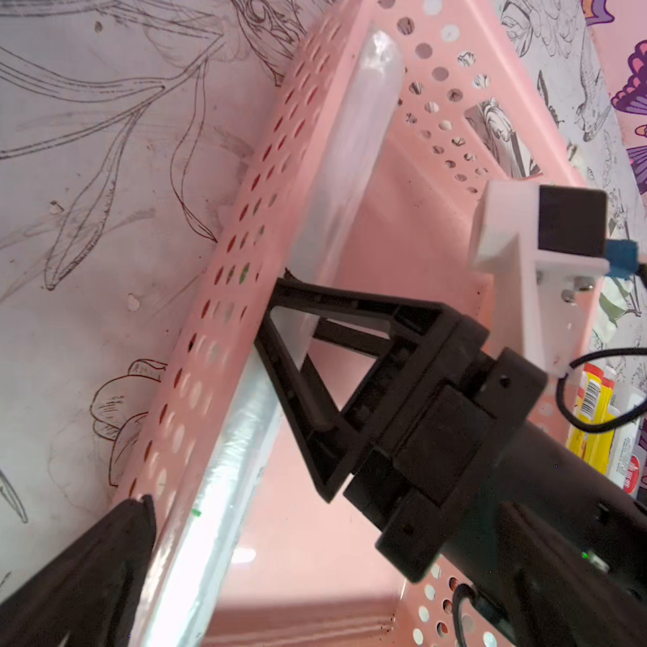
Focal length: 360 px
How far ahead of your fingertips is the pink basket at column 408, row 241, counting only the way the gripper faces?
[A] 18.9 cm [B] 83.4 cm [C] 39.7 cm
[A]
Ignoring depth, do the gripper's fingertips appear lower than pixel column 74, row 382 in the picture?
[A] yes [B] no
[A]
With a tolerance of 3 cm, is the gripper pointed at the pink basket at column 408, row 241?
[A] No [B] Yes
[A]
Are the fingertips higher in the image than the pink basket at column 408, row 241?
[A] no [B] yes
[A]
